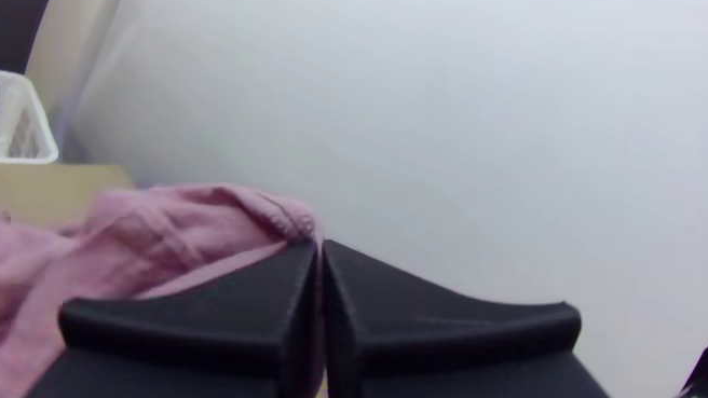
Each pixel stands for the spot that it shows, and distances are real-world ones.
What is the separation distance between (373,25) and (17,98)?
2.952ft

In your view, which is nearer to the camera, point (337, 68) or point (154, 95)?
point (337, 68)

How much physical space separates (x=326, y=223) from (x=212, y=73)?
34.9 cm

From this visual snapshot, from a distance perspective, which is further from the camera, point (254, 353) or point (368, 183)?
point (368, 183)

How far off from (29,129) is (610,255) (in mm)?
1128

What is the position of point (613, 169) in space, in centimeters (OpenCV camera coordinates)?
(33.9, -2.6, 39.5)

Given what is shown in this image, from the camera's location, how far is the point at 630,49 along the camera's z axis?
360 millimetres

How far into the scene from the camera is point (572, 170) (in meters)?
0.42

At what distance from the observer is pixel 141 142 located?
711 millimetres

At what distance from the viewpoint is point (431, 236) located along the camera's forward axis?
506 mm

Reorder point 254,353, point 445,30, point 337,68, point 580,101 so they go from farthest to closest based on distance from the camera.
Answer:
point 337,68
point 445,30
point 580,101
point 254,353

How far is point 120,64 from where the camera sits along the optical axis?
2.380 ft

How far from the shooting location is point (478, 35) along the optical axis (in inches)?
17.54

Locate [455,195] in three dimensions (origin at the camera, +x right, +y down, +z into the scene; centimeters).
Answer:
(13.7, -0.2, 48.7)

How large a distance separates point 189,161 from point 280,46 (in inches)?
11.16

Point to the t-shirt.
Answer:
[127,251]

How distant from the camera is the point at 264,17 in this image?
1.859 ft

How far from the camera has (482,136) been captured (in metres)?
0.46
